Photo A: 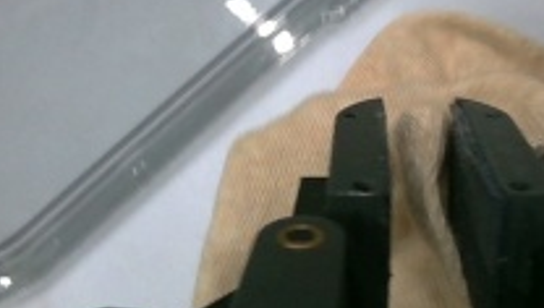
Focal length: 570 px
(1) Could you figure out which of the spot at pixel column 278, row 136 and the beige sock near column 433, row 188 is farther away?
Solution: The spot at pixel column 278, row 136
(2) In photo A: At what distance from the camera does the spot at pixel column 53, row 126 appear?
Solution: ~17.8 centimeters
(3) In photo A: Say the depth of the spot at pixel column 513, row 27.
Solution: ~14.2 centimeters
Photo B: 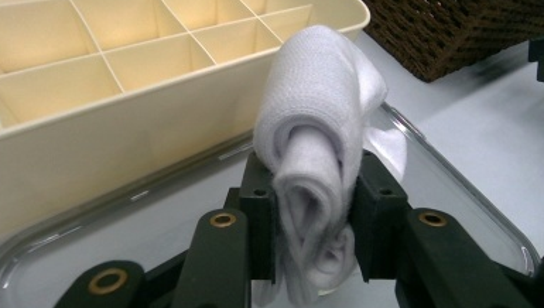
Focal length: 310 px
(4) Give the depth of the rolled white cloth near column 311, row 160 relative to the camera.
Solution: ~7.6 centimeters
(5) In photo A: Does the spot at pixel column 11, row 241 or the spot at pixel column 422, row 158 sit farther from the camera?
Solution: The spot at pixel column 11, row 241
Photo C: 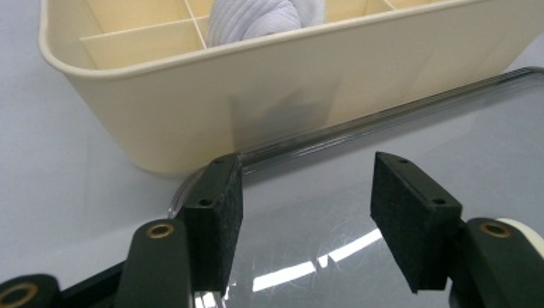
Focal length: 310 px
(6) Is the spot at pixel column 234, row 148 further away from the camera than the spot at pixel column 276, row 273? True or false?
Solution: True
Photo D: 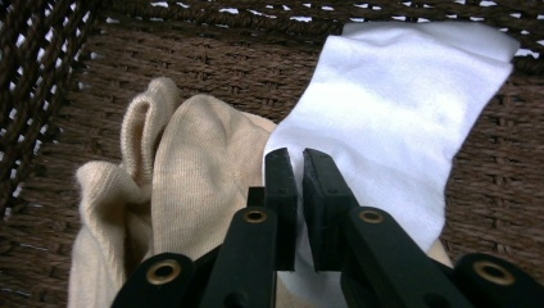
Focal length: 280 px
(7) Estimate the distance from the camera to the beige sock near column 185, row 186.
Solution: ~11.0 centimeters
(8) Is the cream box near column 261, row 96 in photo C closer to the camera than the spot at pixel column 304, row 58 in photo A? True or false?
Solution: True
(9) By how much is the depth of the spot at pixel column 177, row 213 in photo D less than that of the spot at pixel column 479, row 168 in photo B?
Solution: 15.1 centimeters
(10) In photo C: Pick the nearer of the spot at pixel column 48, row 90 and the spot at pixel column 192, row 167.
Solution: The spot at pixel column 192, row 167
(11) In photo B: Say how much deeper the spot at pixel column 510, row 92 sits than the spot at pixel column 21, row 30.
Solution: ~12.6 centimeters
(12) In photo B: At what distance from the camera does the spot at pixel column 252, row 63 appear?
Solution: ~16.9 centimeters
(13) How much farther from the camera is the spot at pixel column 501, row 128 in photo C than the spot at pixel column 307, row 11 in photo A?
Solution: 3.3 centimeters
